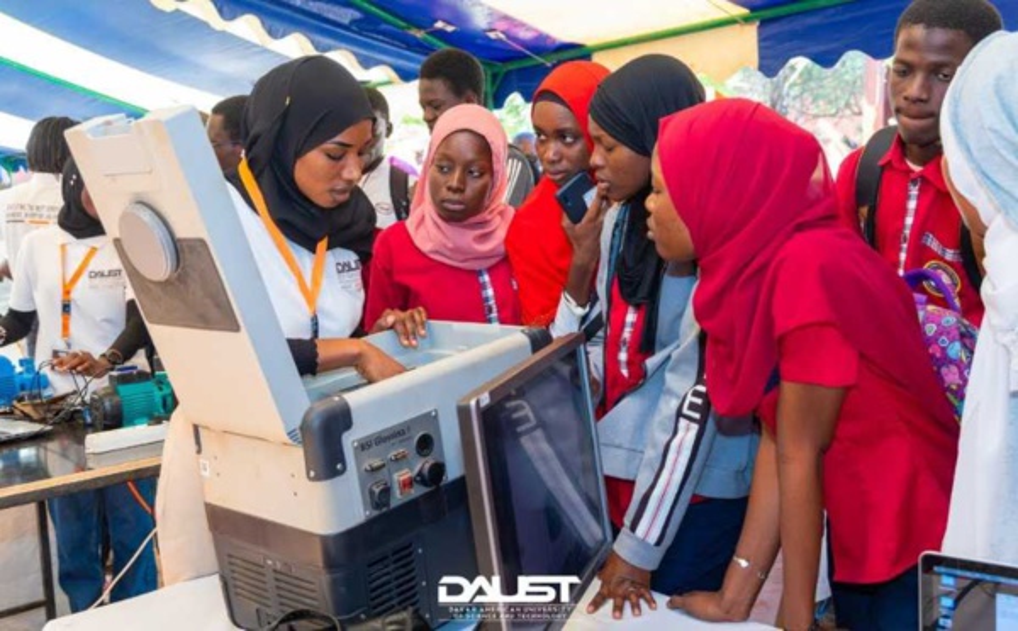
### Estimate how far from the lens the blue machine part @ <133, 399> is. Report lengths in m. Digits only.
3.79

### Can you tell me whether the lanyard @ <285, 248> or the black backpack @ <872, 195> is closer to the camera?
lanyard

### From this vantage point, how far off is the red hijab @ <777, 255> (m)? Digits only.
2.42

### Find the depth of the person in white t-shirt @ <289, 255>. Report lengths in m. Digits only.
2.78

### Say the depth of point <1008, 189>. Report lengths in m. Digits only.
2.24

